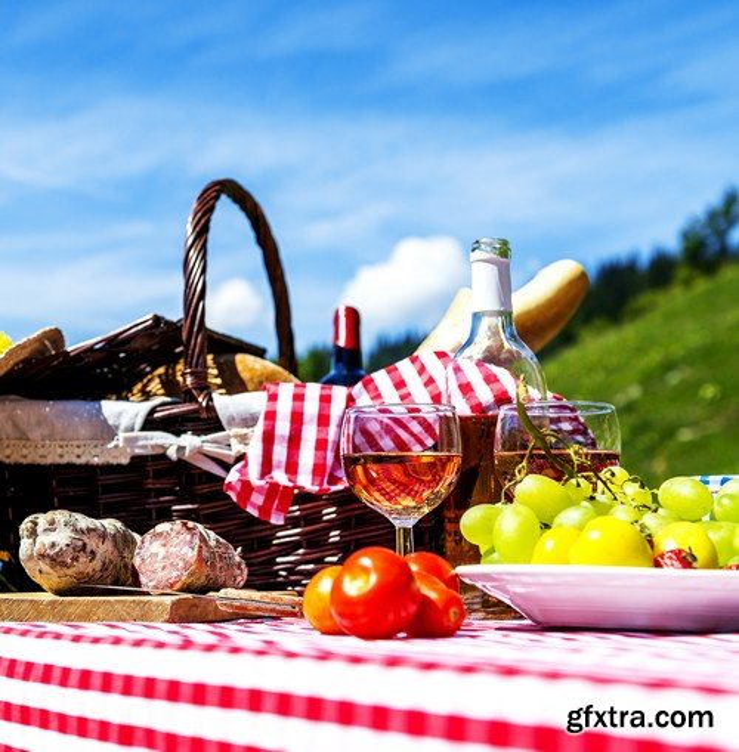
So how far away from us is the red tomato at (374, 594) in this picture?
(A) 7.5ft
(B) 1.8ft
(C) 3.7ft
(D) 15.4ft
(C)
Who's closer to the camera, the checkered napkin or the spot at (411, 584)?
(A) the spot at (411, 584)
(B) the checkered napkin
(A)
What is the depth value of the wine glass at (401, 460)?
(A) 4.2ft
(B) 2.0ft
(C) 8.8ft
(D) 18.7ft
(A)
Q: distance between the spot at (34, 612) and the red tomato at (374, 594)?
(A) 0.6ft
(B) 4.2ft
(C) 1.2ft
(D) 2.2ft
(C)
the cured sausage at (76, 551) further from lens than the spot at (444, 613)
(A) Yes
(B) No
(A)
